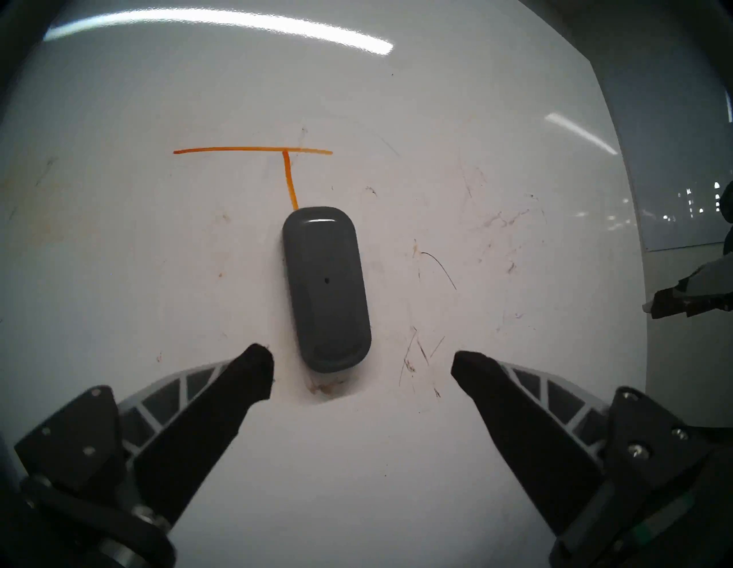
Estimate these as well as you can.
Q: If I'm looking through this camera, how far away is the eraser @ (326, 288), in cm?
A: 20.4 centimetres
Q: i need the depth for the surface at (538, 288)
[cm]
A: 37.0 centimetres
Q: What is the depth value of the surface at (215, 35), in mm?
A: 195 millimetres
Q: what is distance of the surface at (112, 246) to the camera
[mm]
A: 161 millimetres
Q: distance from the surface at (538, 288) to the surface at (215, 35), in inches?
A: 18.4 inches
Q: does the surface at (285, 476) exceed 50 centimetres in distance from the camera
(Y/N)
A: N
